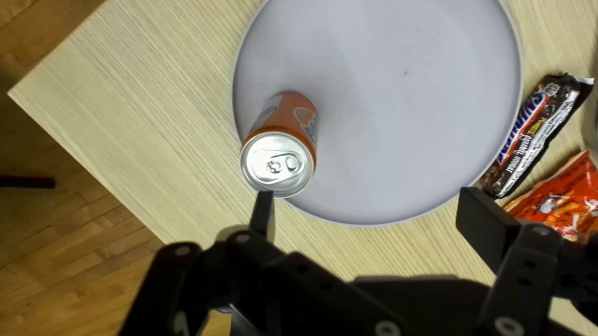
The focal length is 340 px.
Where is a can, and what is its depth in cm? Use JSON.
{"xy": [279, 145], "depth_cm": 23.9}
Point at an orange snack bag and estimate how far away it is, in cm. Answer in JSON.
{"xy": [559, 203], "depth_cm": 33.6}
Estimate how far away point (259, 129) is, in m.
0.241
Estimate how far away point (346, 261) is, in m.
0.419
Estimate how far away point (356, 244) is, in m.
0.407
